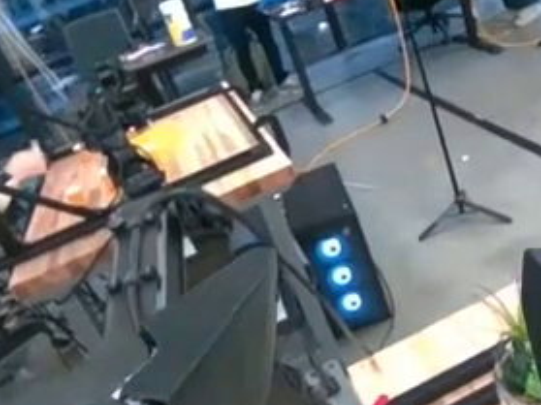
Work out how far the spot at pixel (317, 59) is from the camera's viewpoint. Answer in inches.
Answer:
209.3
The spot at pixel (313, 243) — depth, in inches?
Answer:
84.9
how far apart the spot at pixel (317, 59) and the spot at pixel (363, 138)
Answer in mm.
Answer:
1487
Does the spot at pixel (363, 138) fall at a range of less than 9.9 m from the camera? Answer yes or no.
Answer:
Yes
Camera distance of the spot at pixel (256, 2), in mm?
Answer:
4814
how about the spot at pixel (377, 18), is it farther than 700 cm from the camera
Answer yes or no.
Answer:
No
